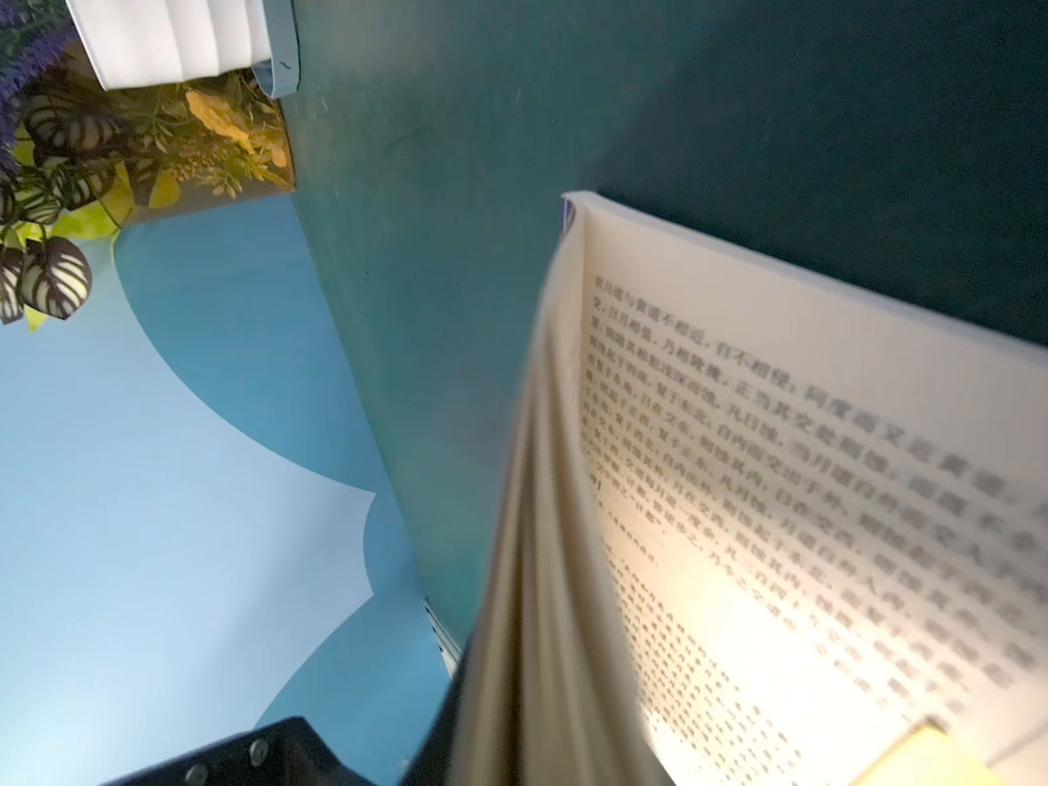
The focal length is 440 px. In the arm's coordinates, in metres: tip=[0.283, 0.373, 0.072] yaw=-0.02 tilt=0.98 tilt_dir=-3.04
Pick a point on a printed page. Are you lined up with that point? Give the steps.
Printed page: pixel (868, 479)
Spot straight below the gripper: (692, 508)
Gap right in the picture ≈ 0.030 m
Gap up in the picture ≈ 0.034 m
Picture right, in the arm's axes = (cos(yaw), sin(yaw)) = (cos(-0.02), sin(-0.02)) = (1.000, -0.020)
Picture up, in the arm's axes = (-sin(yaw), cos(yaw)) = (0.020, 1.000)
Move = gap right × picture right + gap up × picture up = 0.030 × (1.000, -0.020) + 0.034 × (0.020, 1.000) = (0.031, 0.033) m
New position = tip + move = (0.283, 0.373) + (0.031, 0.033) = (0.314, 0.406) m
Length of the move = √(0.031² + 0.033²) = 0.045 m
Lined up (within 0.02 m)? 0.045 ≥ 0.02, so no
